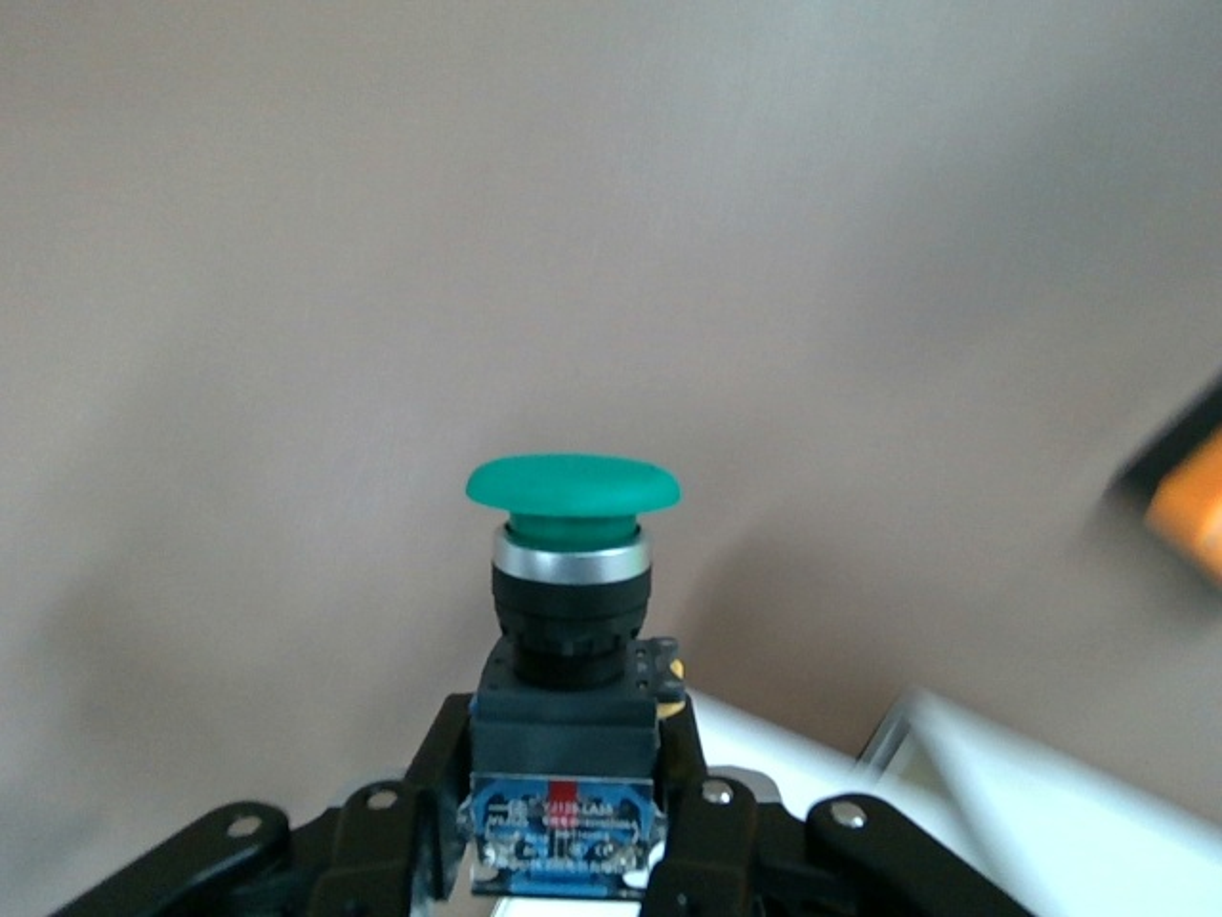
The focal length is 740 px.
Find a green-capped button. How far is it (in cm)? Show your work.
Pixel: (569, 501)
Opposite edges: (476, 502), (676, 502)
Size in pixels = 676 - 476 = 200 px
True size ~ 3.7 cm
Distance = focal length * true size / size in pixels = 740 * 3.7 / 200 = 13.7 cm
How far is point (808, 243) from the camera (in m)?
0.327
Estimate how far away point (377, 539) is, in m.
0.381
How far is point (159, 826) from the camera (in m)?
0.434
